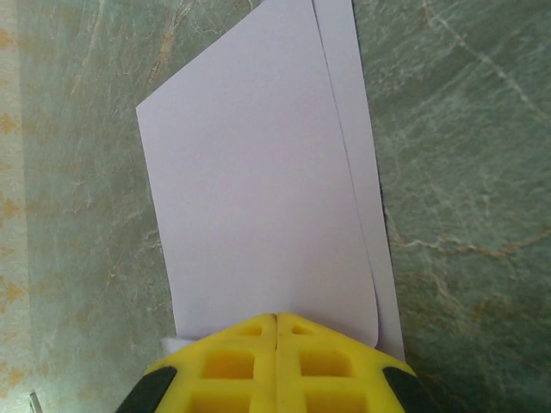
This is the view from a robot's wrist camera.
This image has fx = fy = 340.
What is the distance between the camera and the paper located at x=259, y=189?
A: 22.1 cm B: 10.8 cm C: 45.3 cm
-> B
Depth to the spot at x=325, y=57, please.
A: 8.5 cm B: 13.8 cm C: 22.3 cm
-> A
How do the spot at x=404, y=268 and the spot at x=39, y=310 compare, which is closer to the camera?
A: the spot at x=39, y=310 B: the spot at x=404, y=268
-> B
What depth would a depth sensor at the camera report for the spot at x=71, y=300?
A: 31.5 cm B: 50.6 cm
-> A
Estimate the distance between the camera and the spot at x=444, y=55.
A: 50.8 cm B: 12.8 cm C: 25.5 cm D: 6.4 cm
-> D
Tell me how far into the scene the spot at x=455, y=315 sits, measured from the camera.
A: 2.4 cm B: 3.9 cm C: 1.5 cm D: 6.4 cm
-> D
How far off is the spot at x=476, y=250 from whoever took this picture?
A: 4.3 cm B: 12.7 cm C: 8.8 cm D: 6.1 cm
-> D
